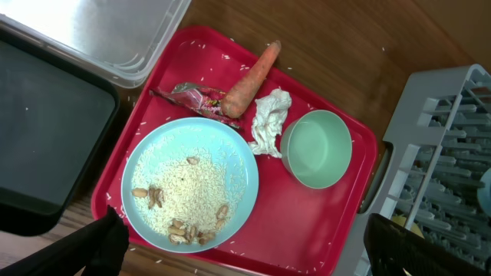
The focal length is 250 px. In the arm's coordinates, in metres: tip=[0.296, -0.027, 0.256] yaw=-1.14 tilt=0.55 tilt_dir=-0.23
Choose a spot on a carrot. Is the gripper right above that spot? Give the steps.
Carrot: at (252, 79)
Going straight down, the gripper lands at: (177, 158)
Gap right in the picture ≈ 0.097 m
Gap up in the picture ≈ 0.110 m
Picture right, in the arm's axes = (cos(yaw), sin(yaw)) = (cos(-1.14), sin(-1.14)) = (0.418, -0.909)
Picture up, in the arm's axes = (-sin(yaw), cos(yaw)) = (0.909, 0.418)
Move = gap right × picture right + gap up × picture up = 0.097 × (0.418, -0.909) + 0.110 × (0.909, 0.418) = (0.141, -0.042) m
Goal = tip + move = (0.296, -0.027) + (0.141, -0.042) = (0.437, -0.069) m
Length of the move = √(0.141² + (-0.042)²) = 0.147 m
Lined up (within 0.02 m)? 0.147 ≥ 0.02, so no
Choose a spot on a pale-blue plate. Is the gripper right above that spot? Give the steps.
Pale-blue plate: at (192, 184)
Going straight down, the gripper lands at: (177, 158)
Gap right in the picture ≈ 0.021 m
Gap up in the picture ≈ -0.036 m
Picture right, in the arm's axes = (cos(yaw), sin(yaw)) = (cos(-1.14), sin(-1.14)) = (0.418, -0.909)
Picture up, in the arm's axes = (-sin(yaw), cos(yaw)) = (0.909, 0.418)
Move = gap right × picture right + gap up × picture up = 0.021 × (0.418, -0.909) + (-0.036) × (0.909, 0.418) = (-0.024, -0.034) m
Goal = tip + move = (0.296, -0.027) + (-0.024, -0.034) = (0.272, -0.061) m
Length of the move = √((-0.024)² + (-0.034)²) = 0.042 m
Lined up (within 0.02 m)? 0.042 ≥ 0.02, so no
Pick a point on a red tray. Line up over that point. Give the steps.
Red tray: at (307, 231)
Going straight down, the gripper lands at: (177, 158)
Gap right in the picture ≈ 0.216 m
Gap up in the picture ≈ -0.132 m
Picture right, in the arm's axes = (cos(yaw), sin(yaw)) = (cos(-1.14), sin(-1.14)) = (0.418, -0.909)
Picture up, in the arm's axes = (-sin(yaw), cos(yaw)) = (0.909, 0.418)
Move = gap right × picture right + gap up × picture up = 0.216 × (0.418, -0.909) + (-0.132) × (0.909, 0.418) = (-0.030, -0.252) m
Goal = tip + move = (0.296, -0.027) + (-0.030, -0.252) = (0.266, -0.279) m
Length of the move = √((-0.030)² + (-0.252)²) = 0.254 m
Already lined up (within 0.02 m)? 0.254 ≥ 0.02, so no
